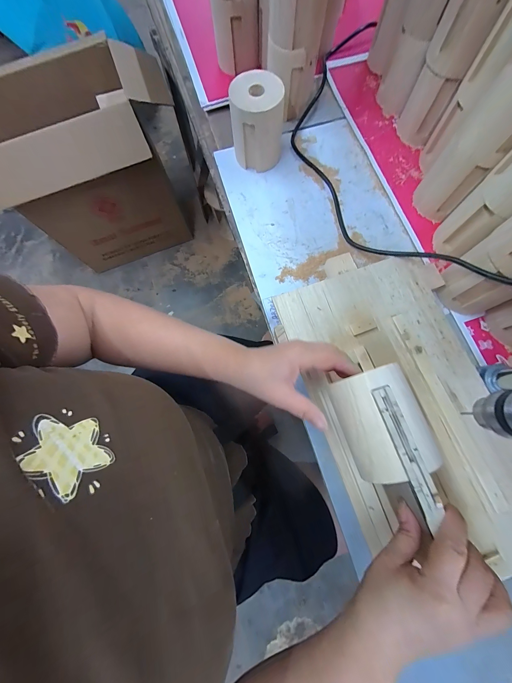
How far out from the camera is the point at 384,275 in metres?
0.374

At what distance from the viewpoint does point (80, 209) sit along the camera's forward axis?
2.938 ft

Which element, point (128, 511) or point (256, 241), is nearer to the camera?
point (128, 511)

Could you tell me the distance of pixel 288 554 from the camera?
41.1 cm

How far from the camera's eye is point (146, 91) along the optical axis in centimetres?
86.5

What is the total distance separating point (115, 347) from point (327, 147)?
0.492m

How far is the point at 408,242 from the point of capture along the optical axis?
1.404ft

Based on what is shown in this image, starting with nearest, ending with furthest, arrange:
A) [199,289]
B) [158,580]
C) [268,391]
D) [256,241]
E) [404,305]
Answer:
[158,580], [268,391], [404,305], [256,241], [199,289]

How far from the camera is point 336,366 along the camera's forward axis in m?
0.269

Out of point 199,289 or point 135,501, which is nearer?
point 135,501

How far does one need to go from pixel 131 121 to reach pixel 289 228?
581mm

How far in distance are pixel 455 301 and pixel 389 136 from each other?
1.108ft

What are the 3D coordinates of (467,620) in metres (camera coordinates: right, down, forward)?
(0.152, 0.200, 0.189)

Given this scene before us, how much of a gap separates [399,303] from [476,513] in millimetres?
259

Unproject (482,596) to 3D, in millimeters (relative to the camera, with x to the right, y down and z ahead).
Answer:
(168, 190, 196)

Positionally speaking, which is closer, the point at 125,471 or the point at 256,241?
the point at 125,471

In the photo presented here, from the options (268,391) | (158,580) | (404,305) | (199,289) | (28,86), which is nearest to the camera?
(158,580)

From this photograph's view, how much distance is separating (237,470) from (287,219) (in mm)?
391

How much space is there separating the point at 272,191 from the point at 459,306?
344 mm

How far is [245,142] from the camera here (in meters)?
0.422

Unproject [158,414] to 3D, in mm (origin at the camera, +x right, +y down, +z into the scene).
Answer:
(-81, 61, 219)

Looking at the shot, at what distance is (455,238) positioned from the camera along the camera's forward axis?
0.384m

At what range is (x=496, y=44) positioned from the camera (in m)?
0.307
